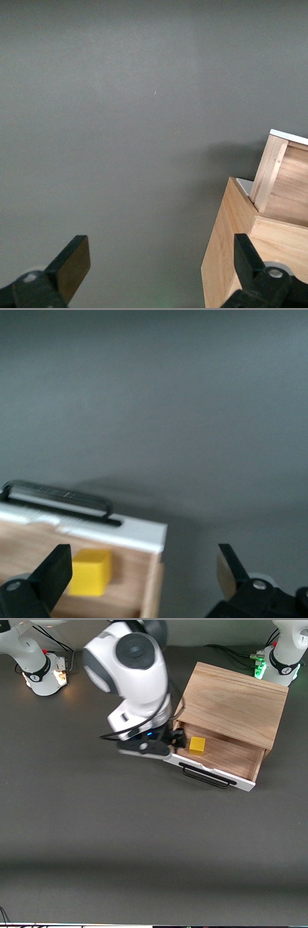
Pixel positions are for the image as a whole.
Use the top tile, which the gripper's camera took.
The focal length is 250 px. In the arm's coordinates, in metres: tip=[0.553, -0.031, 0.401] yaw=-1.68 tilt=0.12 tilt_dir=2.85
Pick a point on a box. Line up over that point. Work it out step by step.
Box: at (220, 250)
Spot straight below the gripper: (177, 147)
Offset right in the picture: about 0.085 m
Offset up in the picture: about -0.199 m
Picture right, in the arm's axes = (cos(yaw), sin(yaw)) = (cos(-1.68), sin(-1.68)) = (-0.109, -0.994)
Picture up, in the arm's axes = (-sin(yaw), cos(yaw)) = (0.994, -0.109)
Move = offset right * picture right + offset up * picture up = 0.085 * (-0.109, -0.994) + (-0.199) * (0.994, -0.109) = (-0.207, -0.063) m
Goal = tip + move = (0.553, -0.031) + (-0.207, -0.063) = (0.346, -0.094) m
Length of the move = sqrt((-0.207)^2 + (-0.063)^2) = 0.216 m
Lined up before the move (within 0.02 m)? 0.216 >= 0.02, so no
